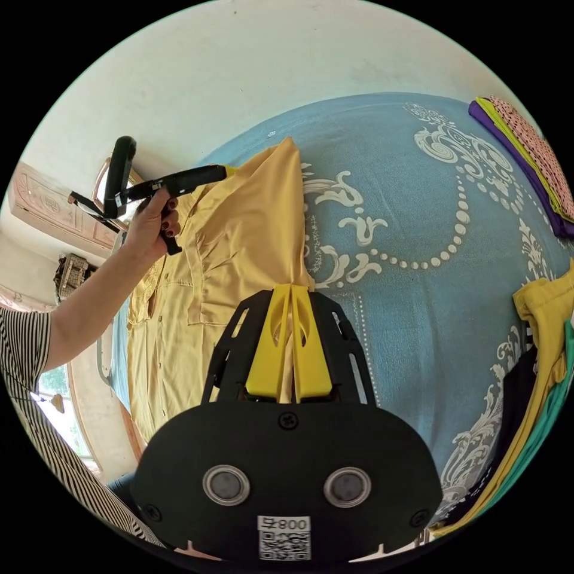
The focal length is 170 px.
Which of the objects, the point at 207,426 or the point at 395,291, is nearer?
the point at 207,426

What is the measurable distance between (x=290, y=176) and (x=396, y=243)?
181mm

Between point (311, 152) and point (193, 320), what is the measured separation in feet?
1.176

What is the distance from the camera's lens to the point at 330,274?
18.2 centimetres

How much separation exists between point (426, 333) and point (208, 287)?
0.296 metres

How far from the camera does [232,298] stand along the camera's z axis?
224mm

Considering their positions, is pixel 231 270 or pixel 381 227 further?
pixel 231 270

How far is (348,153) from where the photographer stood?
8.10 inches

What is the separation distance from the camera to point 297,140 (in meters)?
0.257

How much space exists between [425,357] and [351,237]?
0.497 ft

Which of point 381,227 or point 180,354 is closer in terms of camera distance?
point 381,227

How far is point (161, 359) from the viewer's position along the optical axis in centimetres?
28.5

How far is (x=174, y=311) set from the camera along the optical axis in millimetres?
287

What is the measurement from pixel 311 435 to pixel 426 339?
0.150m

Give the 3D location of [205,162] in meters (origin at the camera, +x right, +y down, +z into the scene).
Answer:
(-0.279, -0.430, 0.423)

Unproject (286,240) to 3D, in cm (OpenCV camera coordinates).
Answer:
(-0.3, -6.3, 20.3)

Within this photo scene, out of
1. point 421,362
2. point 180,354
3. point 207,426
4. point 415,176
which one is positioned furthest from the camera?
point 180,354

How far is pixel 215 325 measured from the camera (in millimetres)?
230

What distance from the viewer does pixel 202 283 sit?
26.3 centimetres

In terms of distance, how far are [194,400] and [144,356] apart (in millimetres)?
251

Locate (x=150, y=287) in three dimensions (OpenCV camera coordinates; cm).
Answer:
(-38.1, -1.0, 36.9)

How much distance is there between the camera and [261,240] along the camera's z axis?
0.227 m

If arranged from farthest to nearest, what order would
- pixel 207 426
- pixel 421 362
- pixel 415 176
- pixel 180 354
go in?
pixel 180 354
pixel 415 176
pixel 421 362
pixel 207 426
